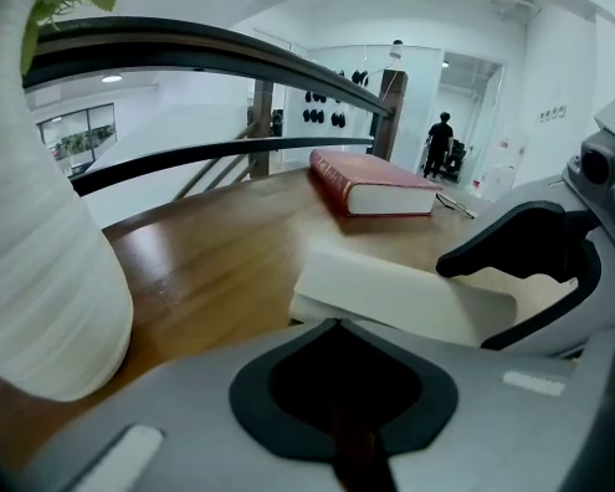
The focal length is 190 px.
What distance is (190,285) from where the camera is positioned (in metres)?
0.14

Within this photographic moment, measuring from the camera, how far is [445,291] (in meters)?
0.11

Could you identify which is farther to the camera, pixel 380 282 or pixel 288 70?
pixel 288 70

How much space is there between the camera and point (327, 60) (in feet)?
8.18

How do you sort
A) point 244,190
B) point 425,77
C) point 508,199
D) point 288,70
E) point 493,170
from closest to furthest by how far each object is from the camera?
1. point 508,199
2. point 244,190
3. point 288,70
4. point 493,170
5. point 425,77

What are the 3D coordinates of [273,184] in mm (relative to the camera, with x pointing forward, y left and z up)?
(338, 64, 113)

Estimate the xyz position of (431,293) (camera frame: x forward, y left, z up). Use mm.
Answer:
(115, -87, -36)

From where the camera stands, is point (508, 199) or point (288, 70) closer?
point (508, 199)

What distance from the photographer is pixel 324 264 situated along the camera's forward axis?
13.7cm

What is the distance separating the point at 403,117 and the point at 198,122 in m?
2.78

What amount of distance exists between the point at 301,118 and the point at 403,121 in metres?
2.07

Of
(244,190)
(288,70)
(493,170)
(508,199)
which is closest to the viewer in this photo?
(508,199)

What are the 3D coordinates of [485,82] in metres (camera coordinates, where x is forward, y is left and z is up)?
(1.796, -3.234, 3.076)

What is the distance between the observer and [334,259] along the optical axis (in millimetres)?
138

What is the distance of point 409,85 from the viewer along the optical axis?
198.8 cm

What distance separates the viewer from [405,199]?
0.830ft

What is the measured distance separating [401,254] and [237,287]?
0.548ft

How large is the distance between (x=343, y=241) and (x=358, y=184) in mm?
83

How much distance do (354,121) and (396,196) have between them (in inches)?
132.83

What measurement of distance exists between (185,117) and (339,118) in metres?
2.60

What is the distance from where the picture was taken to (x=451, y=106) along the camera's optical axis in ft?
8.51

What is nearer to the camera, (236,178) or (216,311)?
(216,311)

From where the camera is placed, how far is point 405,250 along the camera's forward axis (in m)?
0.20
